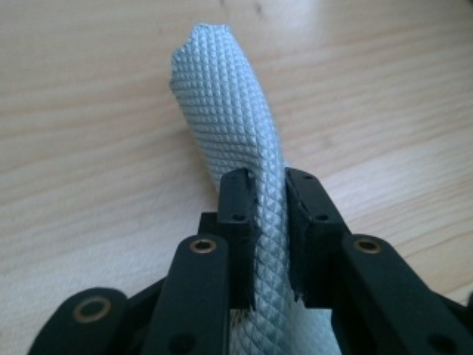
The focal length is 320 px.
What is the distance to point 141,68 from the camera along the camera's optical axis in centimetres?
17.0

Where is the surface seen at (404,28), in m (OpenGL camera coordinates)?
(0.108, 0.096, -0.206)

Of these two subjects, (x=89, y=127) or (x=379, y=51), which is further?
(x=379, y=51)

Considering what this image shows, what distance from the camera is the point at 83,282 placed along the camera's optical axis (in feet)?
0.40

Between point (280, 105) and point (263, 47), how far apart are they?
4.2cm

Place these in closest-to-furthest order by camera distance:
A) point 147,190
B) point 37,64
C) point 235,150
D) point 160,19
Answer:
point 235,150, point 147,190, point 37,64, point 160,19

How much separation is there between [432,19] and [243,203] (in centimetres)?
21.4

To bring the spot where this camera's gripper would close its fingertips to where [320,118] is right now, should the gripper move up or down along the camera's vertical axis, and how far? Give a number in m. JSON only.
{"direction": "up", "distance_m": 0.038}

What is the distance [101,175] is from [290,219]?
9.3 centimetres

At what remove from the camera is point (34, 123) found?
14.9 cm

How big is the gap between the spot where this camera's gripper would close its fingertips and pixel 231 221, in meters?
0.04

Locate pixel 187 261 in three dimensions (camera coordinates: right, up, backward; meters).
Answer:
(-0.010, -0.017, -0.066)

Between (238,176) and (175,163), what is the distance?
0.06m

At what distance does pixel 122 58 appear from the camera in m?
0.17

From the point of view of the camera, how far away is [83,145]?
0.15 m

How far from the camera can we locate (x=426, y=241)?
14.3 cm

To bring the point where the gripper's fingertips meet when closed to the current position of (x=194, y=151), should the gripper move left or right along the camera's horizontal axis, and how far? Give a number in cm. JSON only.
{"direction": "left", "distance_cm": 2.9}

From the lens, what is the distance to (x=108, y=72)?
167 millimetres

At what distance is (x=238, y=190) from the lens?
3.52 inches

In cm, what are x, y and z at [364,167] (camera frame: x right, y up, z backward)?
(6.2, 0.5, -15.7)

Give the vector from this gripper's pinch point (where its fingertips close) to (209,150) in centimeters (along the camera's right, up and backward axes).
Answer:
(-1.9, 1.8, -0.5)

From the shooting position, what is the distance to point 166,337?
1.88 inches

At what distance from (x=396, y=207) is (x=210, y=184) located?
0.286 ft

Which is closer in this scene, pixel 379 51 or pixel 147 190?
pixel 147 190

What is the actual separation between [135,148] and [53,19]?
0.10 m

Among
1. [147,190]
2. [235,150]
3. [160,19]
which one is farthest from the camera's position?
[160,19]

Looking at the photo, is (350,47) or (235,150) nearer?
(235,150)
